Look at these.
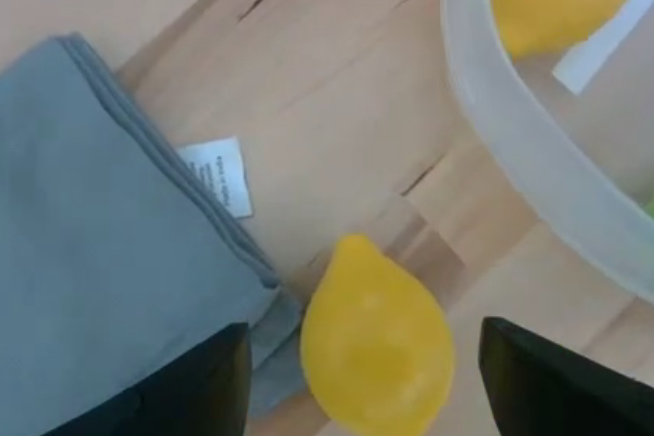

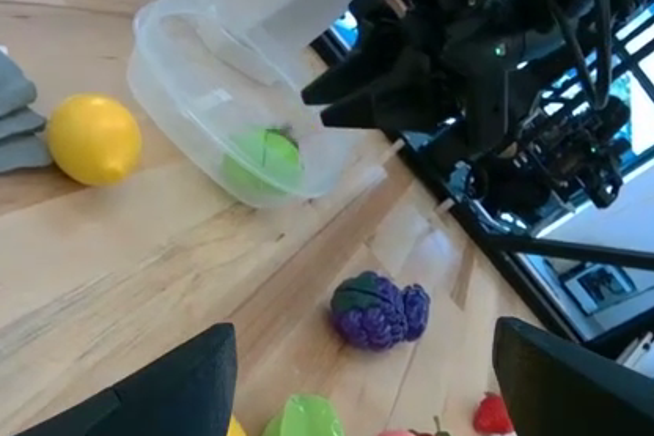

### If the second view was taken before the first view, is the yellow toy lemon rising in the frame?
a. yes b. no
b

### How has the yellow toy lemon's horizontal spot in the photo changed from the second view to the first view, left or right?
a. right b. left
a

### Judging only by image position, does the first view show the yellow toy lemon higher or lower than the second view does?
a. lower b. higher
a

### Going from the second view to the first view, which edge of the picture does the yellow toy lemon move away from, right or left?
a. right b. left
b

